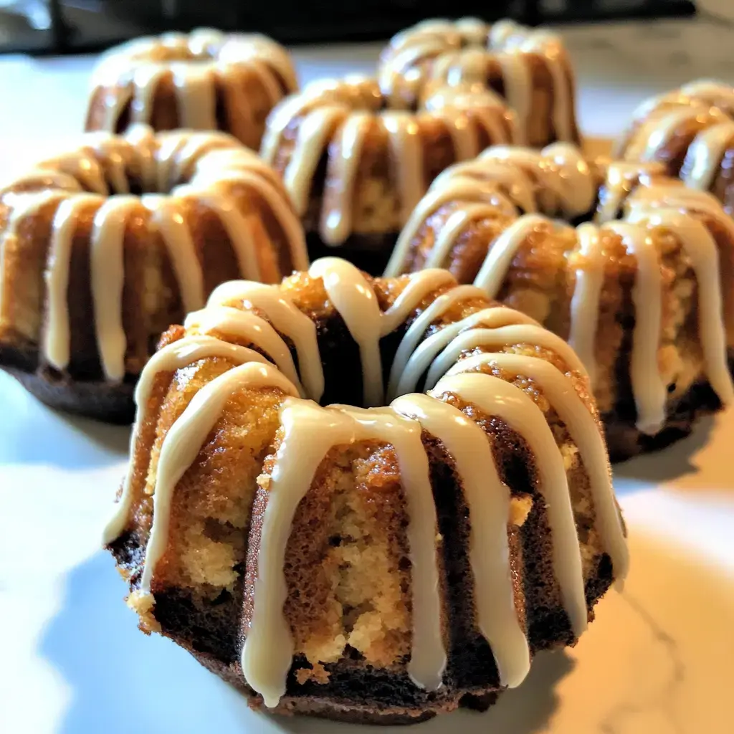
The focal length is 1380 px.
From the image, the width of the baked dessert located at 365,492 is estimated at 9.3cm.
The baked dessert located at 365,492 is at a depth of 25.1cm.
